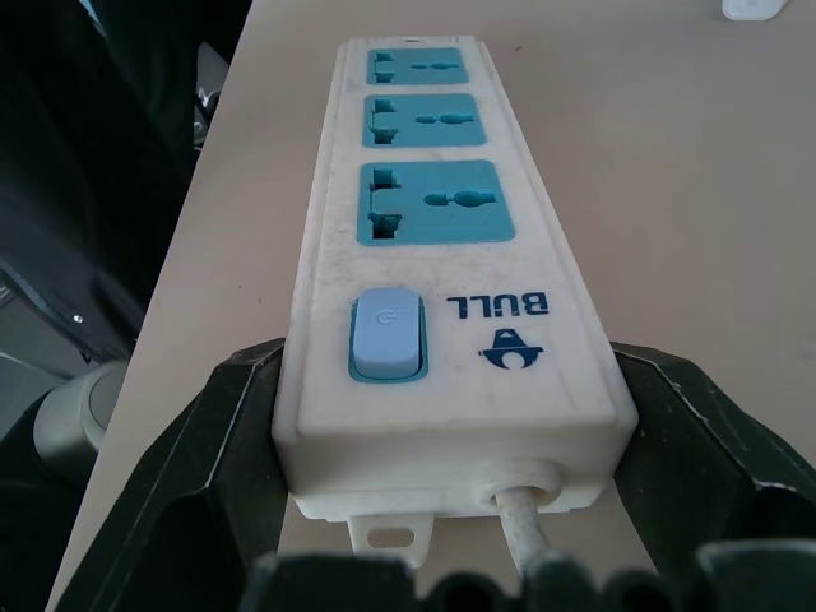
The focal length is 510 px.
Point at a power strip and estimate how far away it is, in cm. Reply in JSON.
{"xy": [435, 152], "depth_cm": 12.3}
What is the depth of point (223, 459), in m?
0.061
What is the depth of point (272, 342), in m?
0.092
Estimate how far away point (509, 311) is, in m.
0.086
